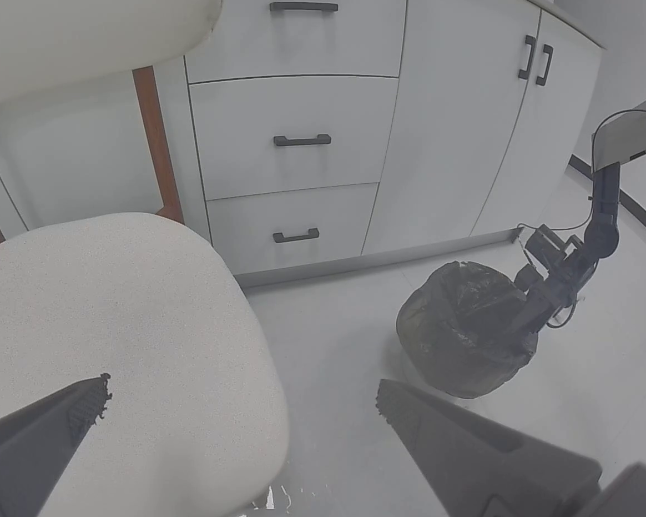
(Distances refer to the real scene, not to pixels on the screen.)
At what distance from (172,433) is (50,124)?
497mm

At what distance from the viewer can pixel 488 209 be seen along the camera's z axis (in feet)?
2.828

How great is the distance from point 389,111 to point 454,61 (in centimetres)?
17.9

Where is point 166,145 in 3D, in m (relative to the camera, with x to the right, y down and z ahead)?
(-0.214, -0.161, 0.347)

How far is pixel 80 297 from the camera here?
20.9 cm

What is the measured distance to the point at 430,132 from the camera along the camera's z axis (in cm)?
59.7

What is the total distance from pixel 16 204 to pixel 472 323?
0.953 metres

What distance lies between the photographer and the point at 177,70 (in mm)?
345

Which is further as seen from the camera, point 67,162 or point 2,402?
point 67,162

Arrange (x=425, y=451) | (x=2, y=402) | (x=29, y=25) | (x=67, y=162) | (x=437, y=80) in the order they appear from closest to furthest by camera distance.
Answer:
(x=425, y=451)
(x=2, y=402)
(x=29, y=25)
(x=67, y=162)
(x=437, y=80)

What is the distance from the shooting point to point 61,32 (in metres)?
0.159

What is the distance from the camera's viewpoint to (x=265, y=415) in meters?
0.183

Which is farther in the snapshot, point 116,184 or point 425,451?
point 116,184

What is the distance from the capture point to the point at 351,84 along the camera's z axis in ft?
1.529

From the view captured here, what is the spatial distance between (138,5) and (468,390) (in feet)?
2.337

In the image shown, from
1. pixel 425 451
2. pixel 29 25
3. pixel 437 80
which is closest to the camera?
pixel 425 451

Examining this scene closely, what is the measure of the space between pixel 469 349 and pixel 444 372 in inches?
2.54

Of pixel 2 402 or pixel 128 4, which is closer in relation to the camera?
pixel 2 402

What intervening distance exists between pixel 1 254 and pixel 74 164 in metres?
0.221

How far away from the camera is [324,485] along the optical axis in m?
0.475

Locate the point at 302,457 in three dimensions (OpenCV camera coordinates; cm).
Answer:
(-2.0, 38.9, 50.8)

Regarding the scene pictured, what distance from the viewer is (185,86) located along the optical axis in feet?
1.198

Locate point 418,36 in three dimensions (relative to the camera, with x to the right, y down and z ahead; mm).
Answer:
(195, -387, 445)
